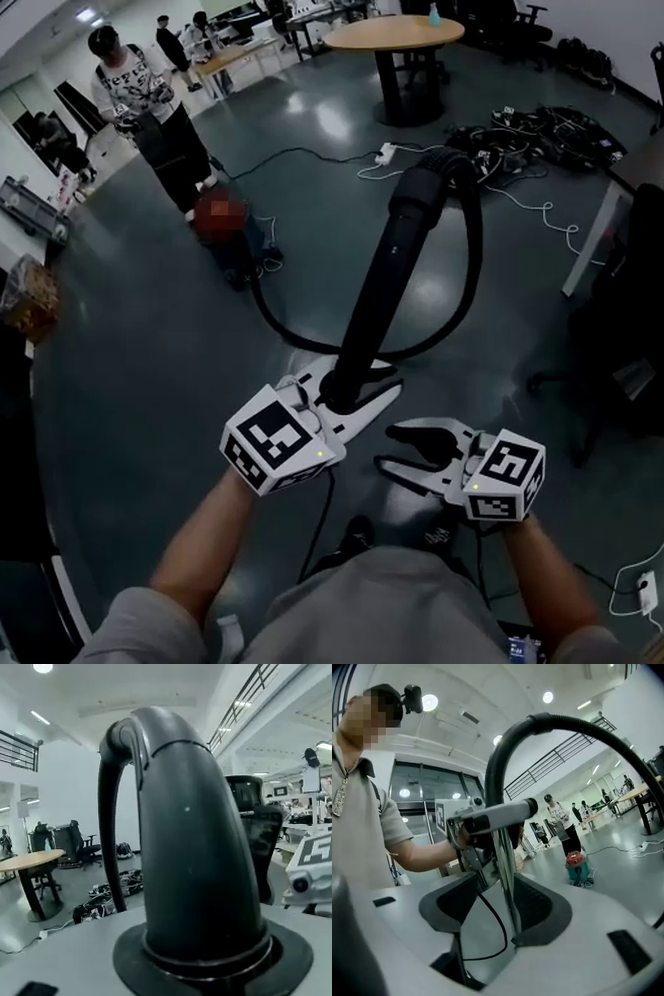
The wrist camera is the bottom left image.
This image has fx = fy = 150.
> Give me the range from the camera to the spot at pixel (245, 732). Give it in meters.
2.418 m.
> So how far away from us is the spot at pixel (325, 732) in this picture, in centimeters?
156.8 cm.
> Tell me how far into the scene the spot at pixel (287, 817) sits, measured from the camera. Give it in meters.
1.976 m.
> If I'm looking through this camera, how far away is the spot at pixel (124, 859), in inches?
157.3 in.
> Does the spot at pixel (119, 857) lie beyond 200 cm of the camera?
Yes.
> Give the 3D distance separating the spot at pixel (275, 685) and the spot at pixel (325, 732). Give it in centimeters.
165.7 cm.
